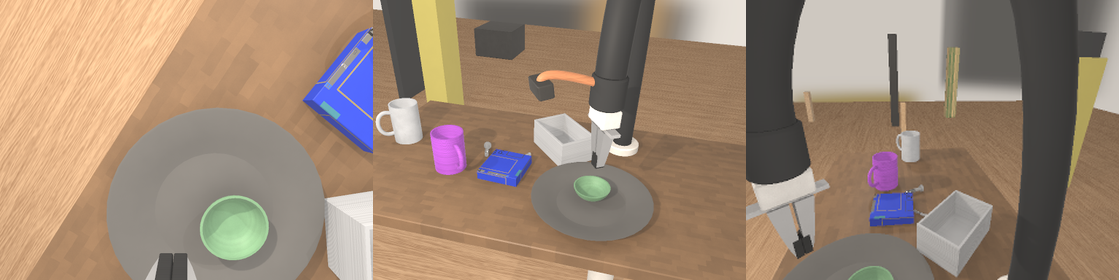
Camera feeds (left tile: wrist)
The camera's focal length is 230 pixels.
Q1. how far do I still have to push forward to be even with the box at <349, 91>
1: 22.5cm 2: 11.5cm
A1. 2

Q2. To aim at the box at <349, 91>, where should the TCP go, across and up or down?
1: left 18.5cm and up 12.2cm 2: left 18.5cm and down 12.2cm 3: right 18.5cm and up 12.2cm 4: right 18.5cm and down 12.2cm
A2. 3

